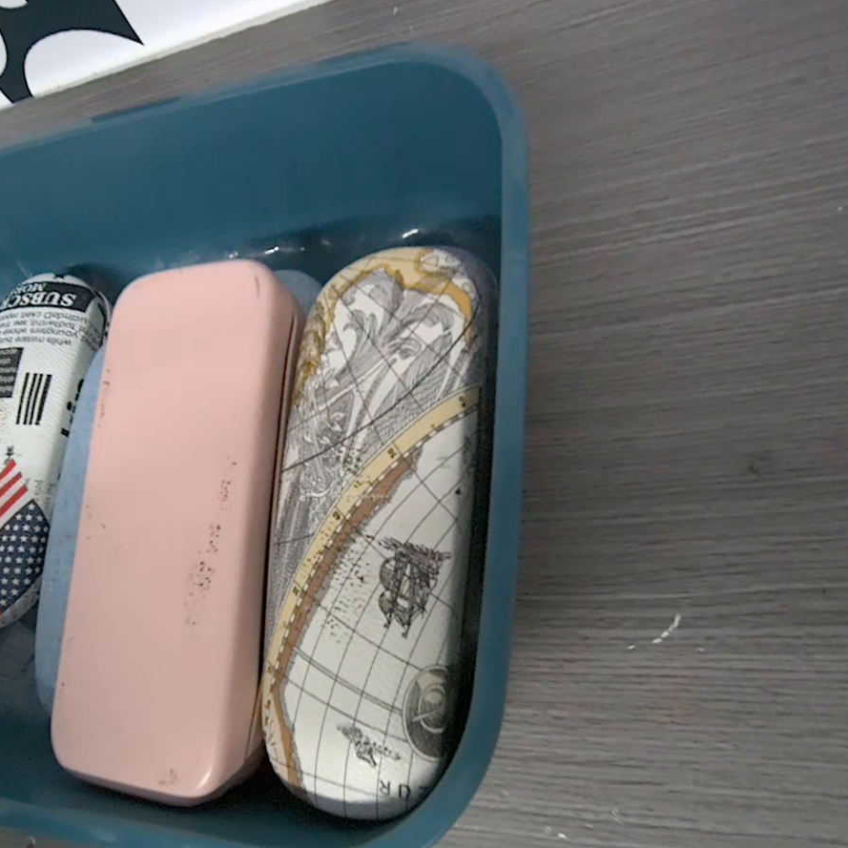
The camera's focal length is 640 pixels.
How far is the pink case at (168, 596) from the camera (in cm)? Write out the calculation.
Actual size ~ 16.2 cm
Edge pixels: (151, 797), (196, 267)
Apparent size = sqrt((196 - 151)**2 + (797 - 267)**2) = 532 px
Distance from the camera = focal length * actual size / apparent size = 640 * 16.2 / 532 = 19.5 cm
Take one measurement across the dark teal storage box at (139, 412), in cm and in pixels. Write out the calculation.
Actual size ~ 24.8 cm
Edge pixels: (65, 840), (194, 96)
Apparent size = sqrt((194 - 65)**2 + (840 - 96)**2) = 755 px
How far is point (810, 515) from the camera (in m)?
0.207
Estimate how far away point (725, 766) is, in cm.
19.8
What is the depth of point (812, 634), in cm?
19.9
